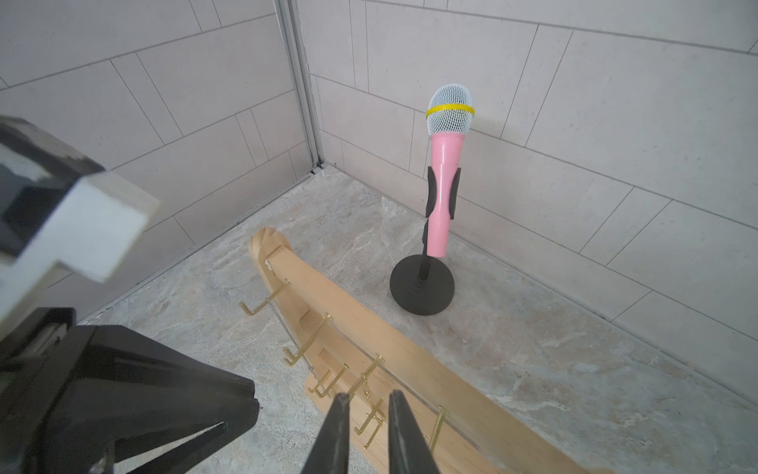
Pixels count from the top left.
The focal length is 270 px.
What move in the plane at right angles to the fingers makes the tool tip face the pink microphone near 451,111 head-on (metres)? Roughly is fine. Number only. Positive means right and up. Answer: 0.09, 0.09
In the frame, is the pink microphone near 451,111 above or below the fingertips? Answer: Above
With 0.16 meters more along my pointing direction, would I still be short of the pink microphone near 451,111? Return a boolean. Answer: True
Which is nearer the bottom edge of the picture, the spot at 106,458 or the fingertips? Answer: The spot at 106,458
